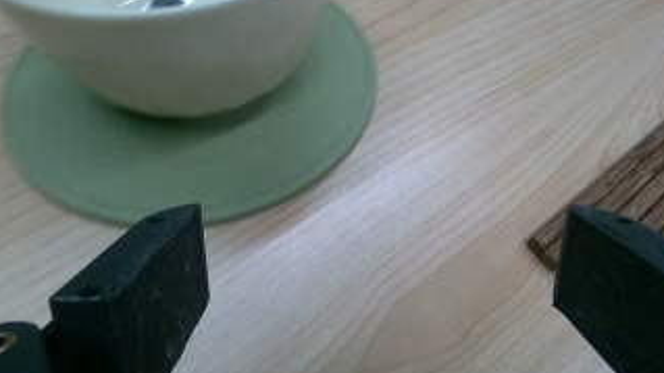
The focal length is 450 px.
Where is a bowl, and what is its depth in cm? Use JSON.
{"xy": [186, 61], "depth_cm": 13.2}
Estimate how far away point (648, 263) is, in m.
0.069
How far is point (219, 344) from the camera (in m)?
0.141
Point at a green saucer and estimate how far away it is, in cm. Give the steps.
Location: (123, 165)
Opposite edges: (10, 152), (373, 99)
Size in pixels = √((373 − 10)² + (152 − 99)²) = 367 px
True size ≈ 14.6 cm
Depth = focal length × true size ÷ size in pixels = 450 × 14.6 ÷ 367 = 17.9 cm
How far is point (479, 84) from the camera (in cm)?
20.8
